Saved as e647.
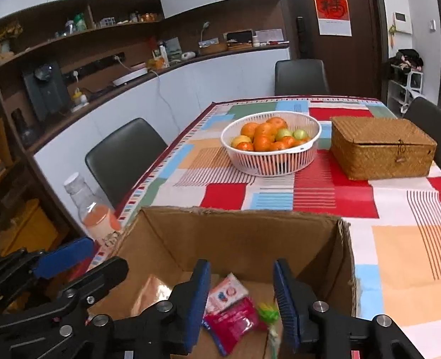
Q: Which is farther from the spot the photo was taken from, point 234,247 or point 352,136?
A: point 352,136
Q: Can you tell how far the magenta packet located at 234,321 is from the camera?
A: 231 millimeters
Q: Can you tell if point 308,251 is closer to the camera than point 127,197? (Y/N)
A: Y
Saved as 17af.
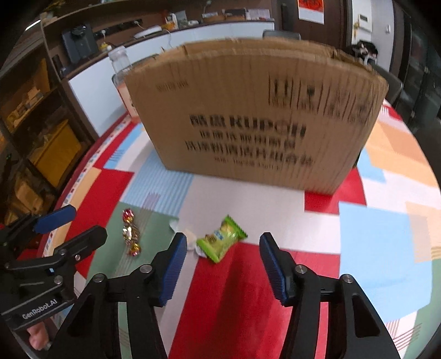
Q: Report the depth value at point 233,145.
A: 160 millimeters
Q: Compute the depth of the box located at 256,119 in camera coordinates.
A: 127 millimeters
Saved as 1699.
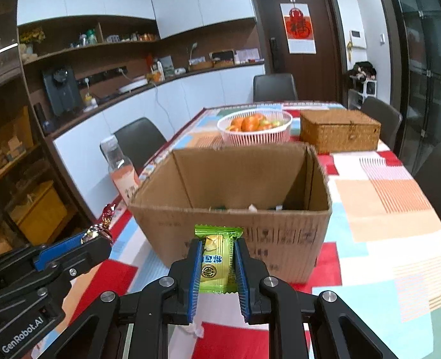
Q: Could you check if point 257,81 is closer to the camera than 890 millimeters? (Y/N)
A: N
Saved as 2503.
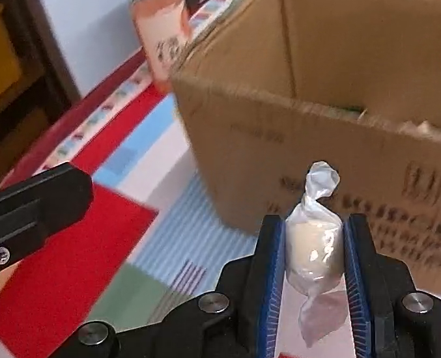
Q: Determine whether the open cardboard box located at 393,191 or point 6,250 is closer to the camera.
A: point 6,250
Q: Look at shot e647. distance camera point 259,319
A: 234 millimeters
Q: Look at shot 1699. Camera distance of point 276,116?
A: 698 millimeters
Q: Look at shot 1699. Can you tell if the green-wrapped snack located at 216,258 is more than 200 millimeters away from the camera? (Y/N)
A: N
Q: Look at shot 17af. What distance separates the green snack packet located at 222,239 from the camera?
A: 159 millimeters
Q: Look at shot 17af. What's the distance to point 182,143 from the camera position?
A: 177 millimeters
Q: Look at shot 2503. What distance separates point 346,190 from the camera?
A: 199 millimeters
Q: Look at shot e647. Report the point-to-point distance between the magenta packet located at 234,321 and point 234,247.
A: 96 millimeters
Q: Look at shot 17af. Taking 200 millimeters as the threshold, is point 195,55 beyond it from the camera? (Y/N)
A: N
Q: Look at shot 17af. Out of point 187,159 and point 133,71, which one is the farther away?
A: point 187,159
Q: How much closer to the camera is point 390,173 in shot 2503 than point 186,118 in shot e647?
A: 1653 millimeters
